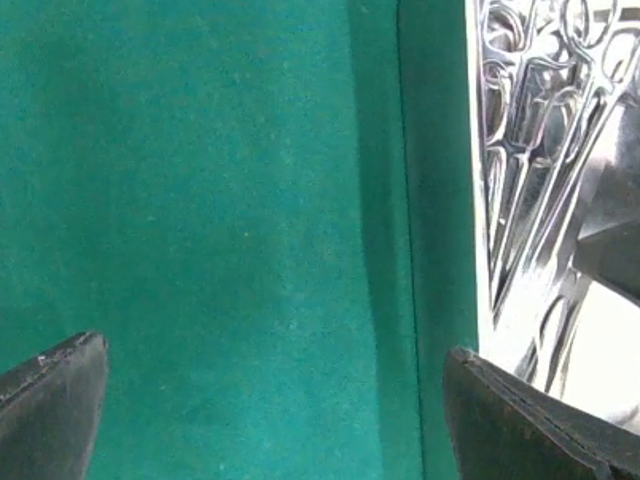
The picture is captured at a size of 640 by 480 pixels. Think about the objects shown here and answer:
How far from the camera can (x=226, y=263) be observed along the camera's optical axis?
0.189m

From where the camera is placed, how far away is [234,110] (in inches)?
7.25

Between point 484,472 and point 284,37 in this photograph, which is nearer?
point 484,472

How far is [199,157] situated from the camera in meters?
0.181

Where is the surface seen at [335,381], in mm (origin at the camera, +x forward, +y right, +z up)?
(212, 5, -49)

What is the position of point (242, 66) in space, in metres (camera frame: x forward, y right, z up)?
(0.183, -0.023, 0.050)

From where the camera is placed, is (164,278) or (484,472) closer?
(484,472)

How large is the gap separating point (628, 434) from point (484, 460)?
3.1 cm

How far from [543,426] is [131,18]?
0.142m

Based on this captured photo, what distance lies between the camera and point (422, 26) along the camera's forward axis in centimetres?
20.0

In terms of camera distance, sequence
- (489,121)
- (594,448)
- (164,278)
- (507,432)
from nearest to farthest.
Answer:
1. (594,448)
2. (507,432)
3. (164,278)
4. (489,121)

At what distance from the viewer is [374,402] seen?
22.1cm

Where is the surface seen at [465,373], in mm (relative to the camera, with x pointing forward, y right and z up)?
(132, 31, -28)

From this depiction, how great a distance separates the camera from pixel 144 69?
17.1 centimetres

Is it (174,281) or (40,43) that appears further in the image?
(174,281)

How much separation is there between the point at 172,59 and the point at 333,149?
5.7 centimetres

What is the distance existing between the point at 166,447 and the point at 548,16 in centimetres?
19.4

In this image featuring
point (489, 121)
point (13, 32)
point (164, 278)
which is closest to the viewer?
point (13, 32)

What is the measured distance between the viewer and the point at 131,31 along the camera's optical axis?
0.168 metres

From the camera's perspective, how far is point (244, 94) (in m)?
0.185

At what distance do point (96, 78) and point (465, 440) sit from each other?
0.129 m

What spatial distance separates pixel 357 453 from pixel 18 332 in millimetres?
123

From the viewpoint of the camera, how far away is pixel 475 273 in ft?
0.636
